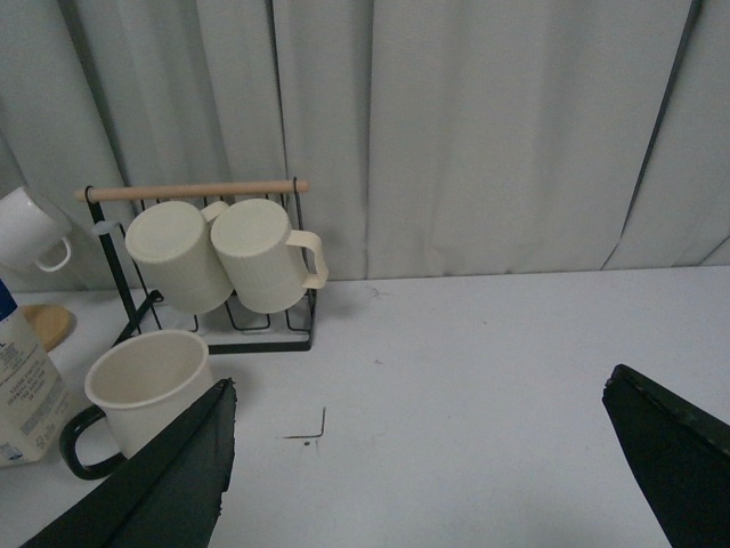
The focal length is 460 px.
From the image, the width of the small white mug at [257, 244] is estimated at 84 millimeters.
